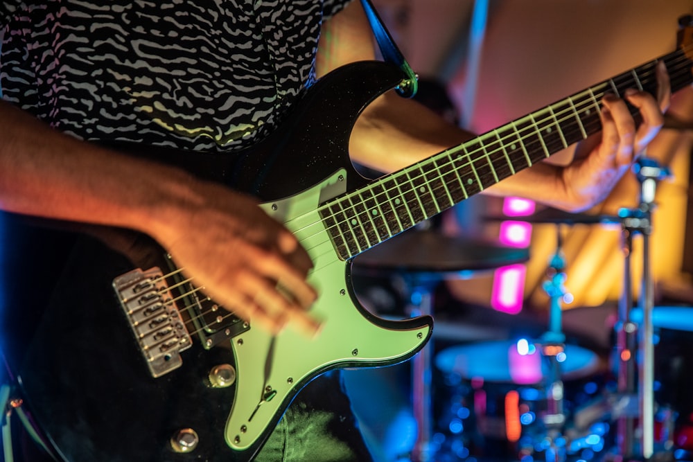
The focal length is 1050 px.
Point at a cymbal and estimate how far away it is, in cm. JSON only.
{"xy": [439, 254], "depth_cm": 205.9}
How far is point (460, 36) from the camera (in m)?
2.85
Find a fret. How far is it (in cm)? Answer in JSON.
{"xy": [375, 215], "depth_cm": 105.9}
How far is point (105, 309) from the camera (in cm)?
95.3
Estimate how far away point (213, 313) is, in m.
0.98
